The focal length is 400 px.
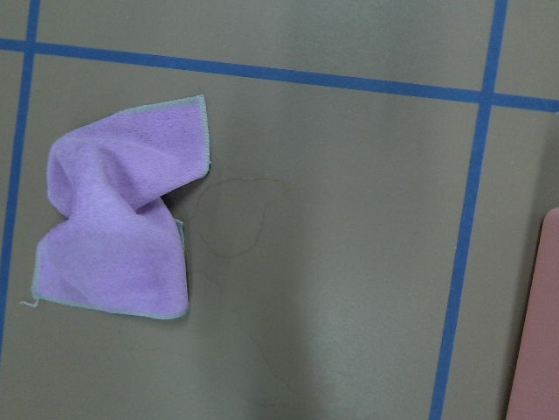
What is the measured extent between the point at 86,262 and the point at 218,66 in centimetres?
19.5

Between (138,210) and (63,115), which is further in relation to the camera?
(63,115)

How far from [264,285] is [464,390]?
0.189 m

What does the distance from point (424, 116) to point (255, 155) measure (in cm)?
14.3

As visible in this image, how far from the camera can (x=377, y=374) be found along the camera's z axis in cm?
34.4

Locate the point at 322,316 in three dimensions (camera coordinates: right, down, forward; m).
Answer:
(0.036, 0.092, 0.347)

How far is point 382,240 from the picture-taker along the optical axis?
0.339 metres

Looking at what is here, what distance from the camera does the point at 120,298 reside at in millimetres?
339

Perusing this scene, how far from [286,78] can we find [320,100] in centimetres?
3.4

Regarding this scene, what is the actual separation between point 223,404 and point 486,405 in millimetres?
224

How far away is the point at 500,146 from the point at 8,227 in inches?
17.25

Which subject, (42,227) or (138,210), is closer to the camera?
(138,210)

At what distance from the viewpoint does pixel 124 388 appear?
0.367m

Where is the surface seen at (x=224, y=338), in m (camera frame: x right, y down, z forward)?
(-0.049, 0.114, 0.357)

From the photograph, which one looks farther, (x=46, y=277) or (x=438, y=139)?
(x=46, y=277)

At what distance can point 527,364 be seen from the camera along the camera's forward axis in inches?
12.32

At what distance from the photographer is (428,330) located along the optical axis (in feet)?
1.110

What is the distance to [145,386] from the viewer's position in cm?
36.5

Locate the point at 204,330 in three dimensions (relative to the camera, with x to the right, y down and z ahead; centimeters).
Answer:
(-6.7, 10.8, 35.8)

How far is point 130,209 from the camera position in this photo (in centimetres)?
30.1

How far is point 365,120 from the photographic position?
1.104ft
